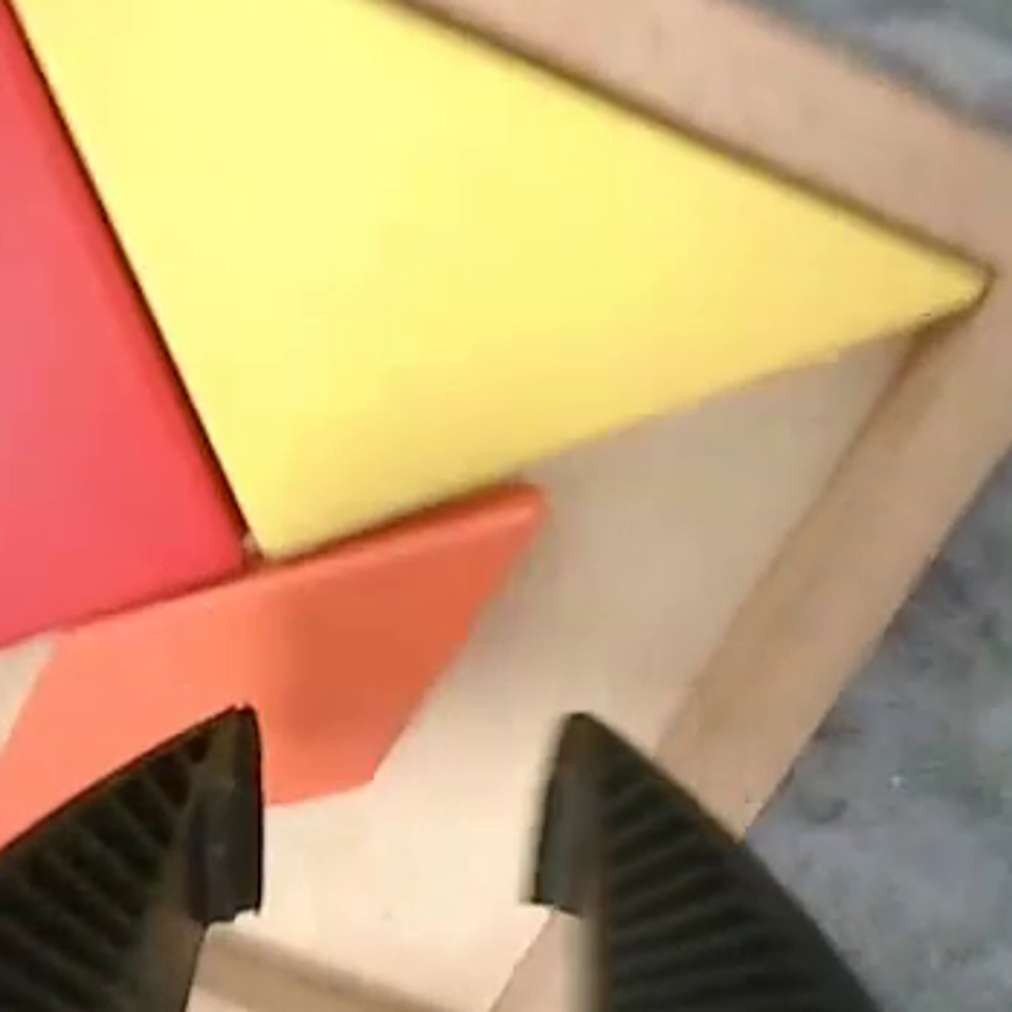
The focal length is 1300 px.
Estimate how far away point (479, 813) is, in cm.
14.3
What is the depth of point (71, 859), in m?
0.10
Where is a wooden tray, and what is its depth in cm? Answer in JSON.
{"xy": [729, 549], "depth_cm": 13.2}
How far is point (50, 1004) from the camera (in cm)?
8.7
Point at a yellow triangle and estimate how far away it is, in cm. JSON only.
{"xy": [427, 265], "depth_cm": 11.5}
